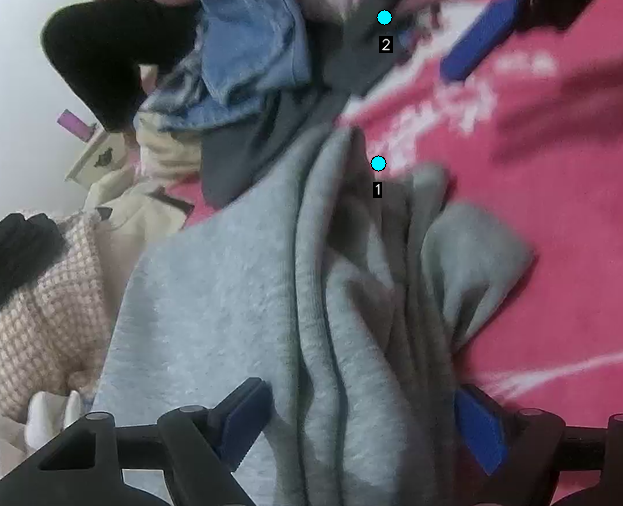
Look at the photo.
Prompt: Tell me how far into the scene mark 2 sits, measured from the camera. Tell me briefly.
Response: Around 5.7 inches.

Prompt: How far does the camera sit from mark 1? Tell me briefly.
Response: Roughly 11.1 inches.

